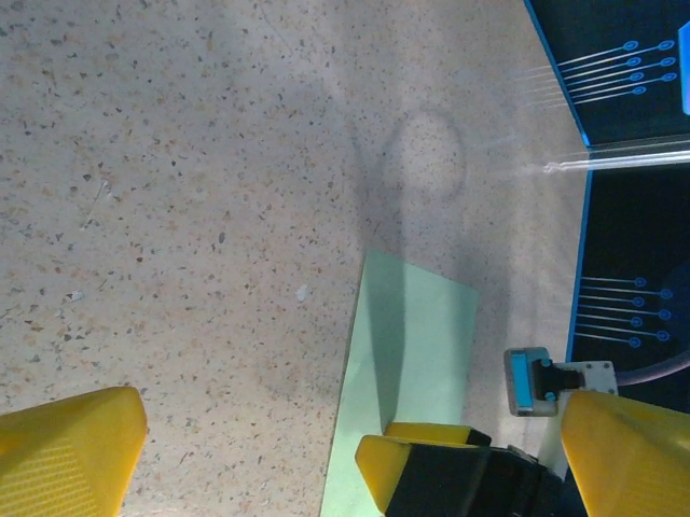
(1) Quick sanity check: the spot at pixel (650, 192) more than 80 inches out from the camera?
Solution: No.
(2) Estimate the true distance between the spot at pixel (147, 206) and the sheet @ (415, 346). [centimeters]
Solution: Estimated: 24 centimeters.
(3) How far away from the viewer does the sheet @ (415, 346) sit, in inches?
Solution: Approximately 14 inches.
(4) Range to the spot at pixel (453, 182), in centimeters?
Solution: Maybe 39 centimeters.
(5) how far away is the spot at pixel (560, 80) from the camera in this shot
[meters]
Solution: It's 0.66 meters away.
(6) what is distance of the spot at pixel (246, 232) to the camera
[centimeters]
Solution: 22 centimeters, roughly.
